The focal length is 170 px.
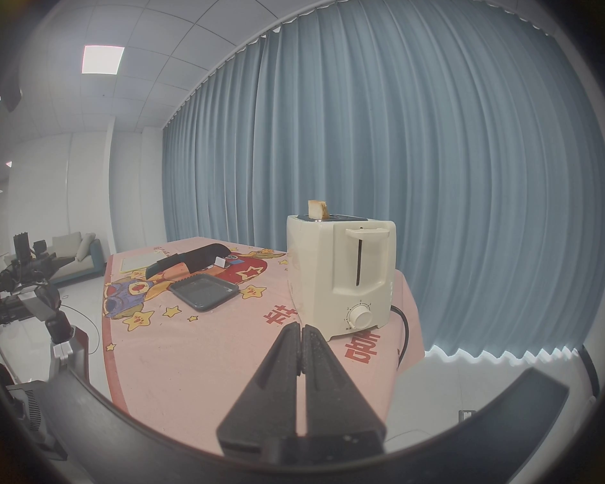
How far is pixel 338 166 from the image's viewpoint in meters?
0.96

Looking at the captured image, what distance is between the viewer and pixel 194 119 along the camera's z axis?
1775mm

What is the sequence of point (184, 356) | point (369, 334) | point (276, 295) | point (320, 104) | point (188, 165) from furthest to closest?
point (188, 165)
point (320, 104)
point (276, 295)
point (369, 334)
point (184, 356)

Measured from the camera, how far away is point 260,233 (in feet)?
4.50

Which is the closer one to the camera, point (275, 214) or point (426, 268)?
point (426, 268)

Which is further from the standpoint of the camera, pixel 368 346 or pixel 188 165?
pixel 188 165

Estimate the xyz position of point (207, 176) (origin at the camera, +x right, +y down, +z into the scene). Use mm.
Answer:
(-1118, -776, 1729)

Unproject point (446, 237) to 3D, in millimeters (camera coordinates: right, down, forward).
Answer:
(768, -22, 723)

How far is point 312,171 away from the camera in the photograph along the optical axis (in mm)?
1060

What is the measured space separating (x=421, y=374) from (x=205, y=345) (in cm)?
119.9

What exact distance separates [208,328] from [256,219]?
1192 mm

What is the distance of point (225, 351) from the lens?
184mm

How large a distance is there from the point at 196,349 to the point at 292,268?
0.662 feet

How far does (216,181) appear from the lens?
1639 mm

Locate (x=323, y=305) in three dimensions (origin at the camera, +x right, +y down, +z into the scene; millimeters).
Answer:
(26, 78, 196)

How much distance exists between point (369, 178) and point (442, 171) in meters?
0.41

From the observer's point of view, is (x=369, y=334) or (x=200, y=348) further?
(x=369, y=334)

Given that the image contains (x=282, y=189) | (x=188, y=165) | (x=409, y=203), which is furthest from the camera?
(x=188, y=165)

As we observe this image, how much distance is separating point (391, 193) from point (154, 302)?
3.434ft

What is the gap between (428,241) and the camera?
77.5cm

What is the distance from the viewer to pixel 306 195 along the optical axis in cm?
110.6

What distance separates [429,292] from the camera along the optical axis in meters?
0.82

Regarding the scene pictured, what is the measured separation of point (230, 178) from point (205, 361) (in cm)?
165.5
